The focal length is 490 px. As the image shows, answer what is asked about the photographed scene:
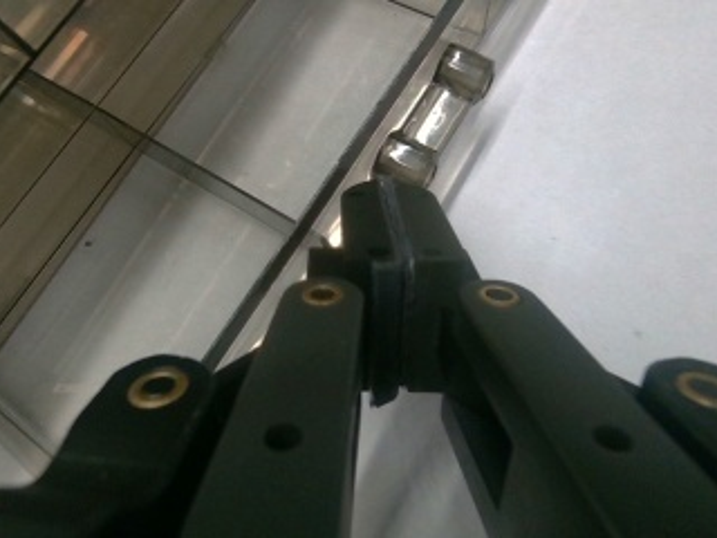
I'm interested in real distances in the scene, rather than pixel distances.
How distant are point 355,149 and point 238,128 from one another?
0.109 ft

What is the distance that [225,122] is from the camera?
132 mm

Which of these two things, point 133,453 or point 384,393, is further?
point 384,393

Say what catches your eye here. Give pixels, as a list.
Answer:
- clear handle (435, 119)

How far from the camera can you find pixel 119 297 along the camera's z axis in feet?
0.40

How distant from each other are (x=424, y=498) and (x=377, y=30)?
11.7cm

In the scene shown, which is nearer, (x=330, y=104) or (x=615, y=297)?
(x=615, y=297)

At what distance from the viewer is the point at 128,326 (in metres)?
0.12

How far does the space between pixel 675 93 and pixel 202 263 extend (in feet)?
0.39

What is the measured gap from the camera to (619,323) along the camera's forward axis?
0.330 ft

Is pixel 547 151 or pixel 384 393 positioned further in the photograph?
pixel 547 151

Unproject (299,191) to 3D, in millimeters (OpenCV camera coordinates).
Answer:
(-15, -19, 122)

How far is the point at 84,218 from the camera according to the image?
0.13 meters

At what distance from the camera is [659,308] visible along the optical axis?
0.330 ft

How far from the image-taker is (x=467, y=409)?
0.263 ft

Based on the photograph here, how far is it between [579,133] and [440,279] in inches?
2.38

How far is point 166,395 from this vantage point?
0.06 meters

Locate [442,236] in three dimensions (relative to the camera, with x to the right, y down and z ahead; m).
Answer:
(0.015, -0.006, 0.088)
